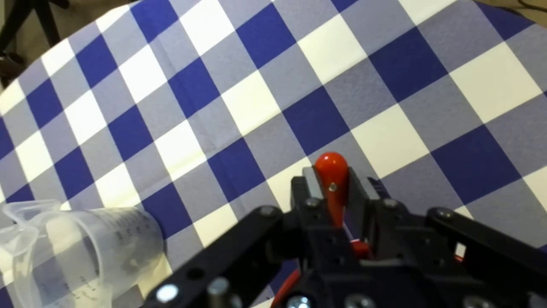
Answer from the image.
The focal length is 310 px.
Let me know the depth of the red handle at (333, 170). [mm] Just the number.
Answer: 167
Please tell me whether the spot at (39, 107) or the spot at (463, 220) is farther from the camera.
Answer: spot at (39, 107)
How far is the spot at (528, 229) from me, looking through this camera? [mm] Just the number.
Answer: 217
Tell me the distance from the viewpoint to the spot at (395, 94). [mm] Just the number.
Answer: 245
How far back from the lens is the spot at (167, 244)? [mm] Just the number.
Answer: 296
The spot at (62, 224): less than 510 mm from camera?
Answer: yes
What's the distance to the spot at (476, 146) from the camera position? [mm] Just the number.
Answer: 228
